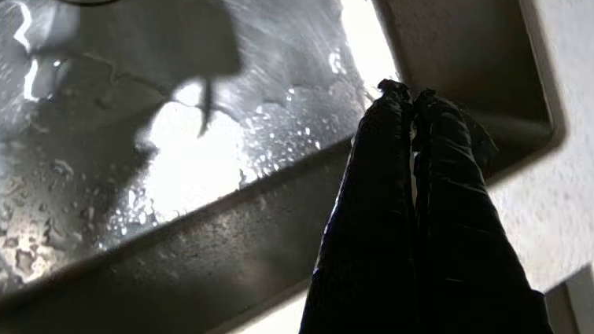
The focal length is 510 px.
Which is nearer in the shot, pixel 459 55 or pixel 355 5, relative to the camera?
pixel 459 55

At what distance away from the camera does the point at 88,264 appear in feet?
1.637

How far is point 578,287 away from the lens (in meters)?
0.412

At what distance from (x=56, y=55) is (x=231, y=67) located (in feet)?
0.482

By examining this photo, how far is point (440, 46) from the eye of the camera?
1.398ft

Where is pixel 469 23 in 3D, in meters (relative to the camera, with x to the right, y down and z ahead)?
(0.134, -0.111, 0.379)

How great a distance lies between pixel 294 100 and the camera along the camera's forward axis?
1.702ft

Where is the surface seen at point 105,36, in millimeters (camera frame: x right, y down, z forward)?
(-164, -114, 463)

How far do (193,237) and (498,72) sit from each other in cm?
31.0

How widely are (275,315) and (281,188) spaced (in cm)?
21.8

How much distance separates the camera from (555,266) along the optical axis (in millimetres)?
374

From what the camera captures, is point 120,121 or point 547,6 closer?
point 547,6

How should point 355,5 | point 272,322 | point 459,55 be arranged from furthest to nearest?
point 355,5 > point 459,55 > point 272,322

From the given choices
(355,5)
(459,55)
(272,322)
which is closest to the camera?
(272,322)

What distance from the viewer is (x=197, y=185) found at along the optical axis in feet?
1.681

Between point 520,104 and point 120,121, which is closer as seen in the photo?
point 520,104

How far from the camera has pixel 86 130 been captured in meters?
0.475

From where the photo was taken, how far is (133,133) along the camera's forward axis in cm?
48.6

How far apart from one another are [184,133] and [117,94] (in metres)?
0.067

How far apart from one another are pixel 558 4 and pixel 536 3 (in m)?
0.020

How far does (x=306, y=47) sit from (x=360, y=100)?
0.260ft

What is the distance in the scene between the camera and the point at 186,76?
1.605ft

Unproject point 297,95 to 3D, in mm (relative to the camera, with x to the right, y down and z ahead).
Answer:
(2, -72, 519)
